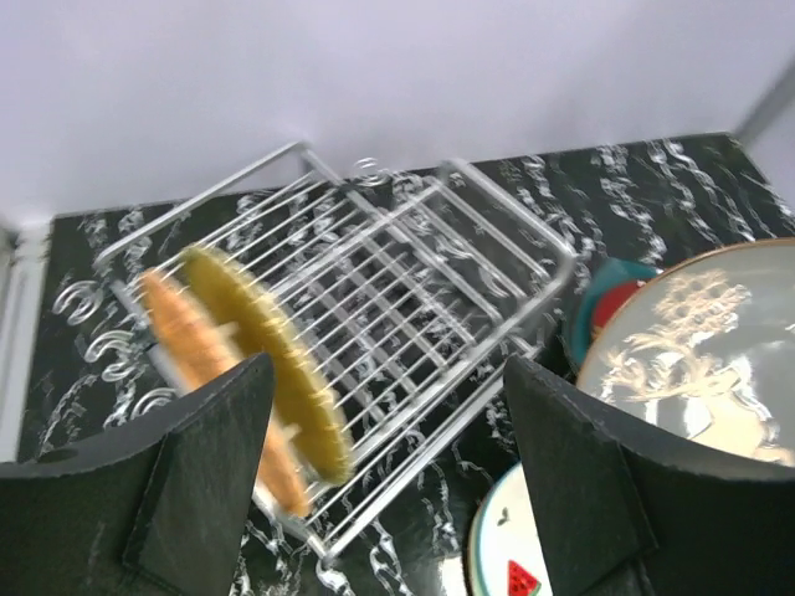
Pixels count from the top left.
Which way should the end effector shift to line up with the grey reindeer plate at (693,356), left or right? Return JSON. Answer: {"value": "right"}
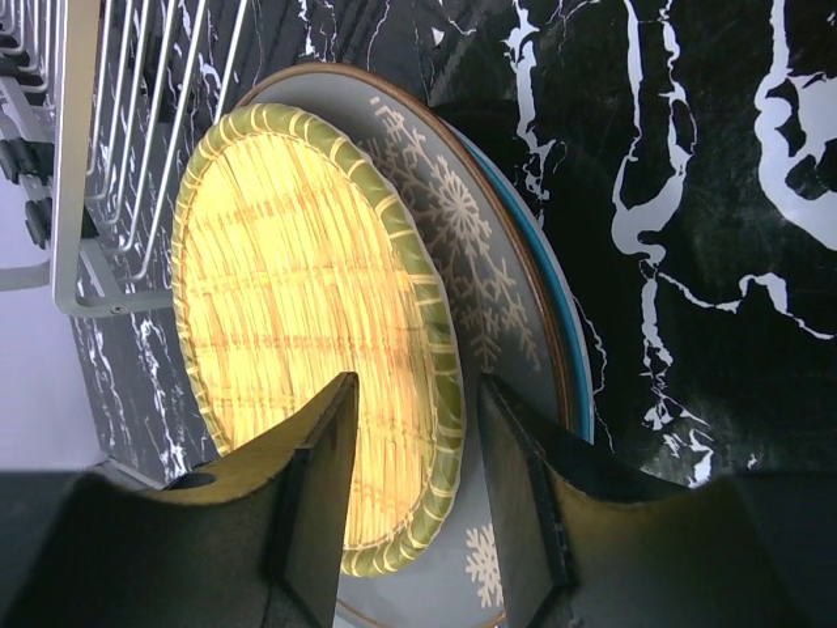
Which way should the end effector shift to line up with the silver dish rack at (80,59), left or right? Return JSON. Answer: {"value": "left"}
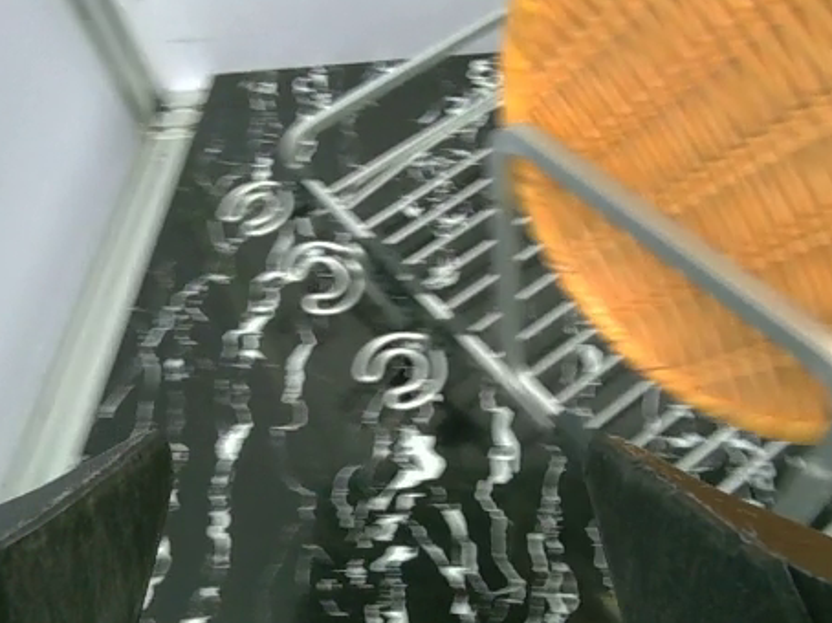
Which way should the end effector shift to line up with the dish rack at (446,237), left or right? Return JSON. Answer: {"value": "right"}
